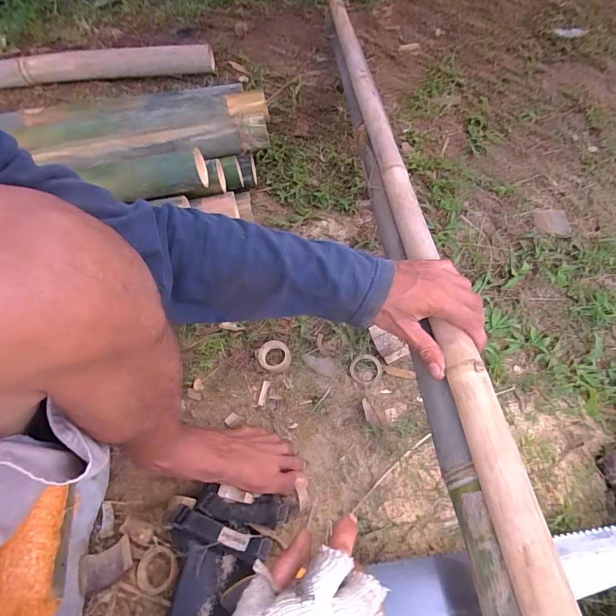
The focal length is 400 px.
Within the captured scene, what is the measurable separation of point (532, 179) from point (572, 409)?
521mm

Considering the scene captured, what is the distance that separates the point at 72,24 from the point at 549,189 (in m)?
1.586

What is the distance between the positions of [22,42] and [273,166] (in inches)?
42.41

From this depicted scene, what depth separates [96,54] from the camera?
3.603 ft

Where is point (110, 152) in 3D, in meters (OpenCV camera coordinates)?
(-0.357, -0.282, 0.744)

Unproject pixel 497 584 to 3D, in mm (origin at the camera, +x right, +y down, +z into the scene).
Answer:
(152, 221, 307)

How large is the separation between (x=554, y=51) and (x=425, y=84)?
0.415 m

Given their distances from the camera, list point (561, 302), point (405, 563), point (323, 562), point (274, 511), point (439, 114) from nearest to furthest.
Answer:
point (323, 562)
point (405, 563)
point (274, 511)
point (561, 302)
point (439, 114)

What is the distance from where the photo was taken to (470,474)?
0.354 meters

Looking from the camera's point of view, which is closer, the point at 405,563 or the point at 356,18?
the point at 405,563

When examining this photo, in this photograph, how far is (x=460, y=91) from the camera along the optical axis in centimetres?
101.4

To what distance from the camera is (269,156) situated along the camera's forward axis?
0.947 metres

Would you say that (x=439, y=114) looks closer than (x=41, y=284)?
No

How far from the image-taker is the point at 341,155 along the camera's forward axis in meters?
0.923

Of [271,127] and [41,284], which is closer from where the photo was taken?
[41,284]

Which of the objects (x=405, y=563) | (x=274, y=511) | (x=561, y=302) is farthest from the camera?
(x=561, y=302)

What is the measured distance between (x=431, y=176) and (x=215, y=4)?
1.010 metres

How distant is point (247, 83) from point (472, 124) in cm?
62.8

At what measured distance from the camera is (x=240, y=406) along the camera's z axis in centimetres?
67.5

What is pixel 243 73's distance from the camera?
1.136 metres

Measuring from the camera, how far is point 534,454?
21.64 inches

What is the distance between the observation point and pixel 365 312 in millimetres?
423

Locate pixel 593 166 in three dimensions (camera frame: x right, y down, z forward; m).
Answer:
(0.629, -0.313, 0.837)
